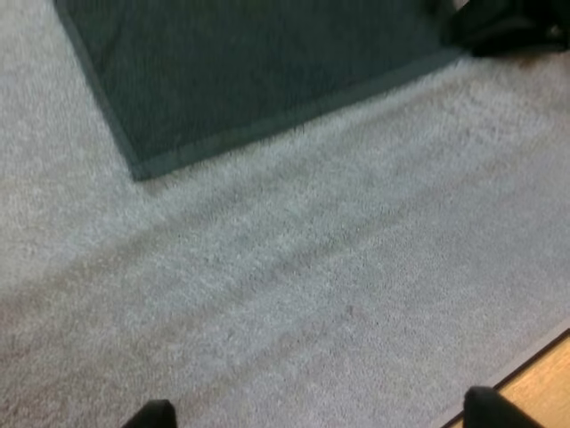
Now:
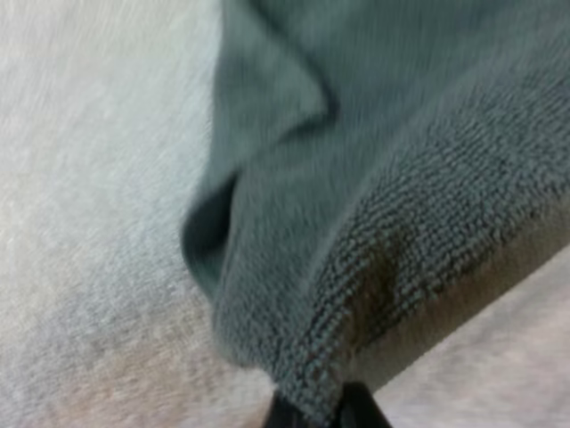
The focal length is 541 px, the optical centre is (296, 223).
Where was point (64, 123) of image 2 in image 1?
out of view
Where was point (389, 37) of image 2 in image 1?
out of view
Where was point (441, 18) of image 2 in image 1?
out of view
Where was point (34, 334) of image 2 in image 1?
out of view
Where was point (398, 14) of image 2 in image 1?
out of view
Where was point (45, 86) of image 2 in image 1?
out of view
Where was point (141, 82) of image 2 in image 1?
out of view
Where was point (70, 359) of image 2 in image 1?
out of view
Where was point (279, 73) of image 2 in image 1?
out of view
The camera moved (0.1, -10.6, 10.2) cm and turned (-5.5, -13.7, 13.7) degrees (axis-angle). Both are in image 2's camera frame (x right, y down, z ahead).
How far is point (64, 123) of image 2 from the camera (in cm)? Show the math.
Match in image 1: out of view, so can't triangulate
Depth by eye ≈ 27.7 cm
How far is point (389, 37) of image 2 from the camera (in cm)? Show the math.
Match in image 1: out of view, so can't triangulate
Depth by eye ≈ 22.2 cm
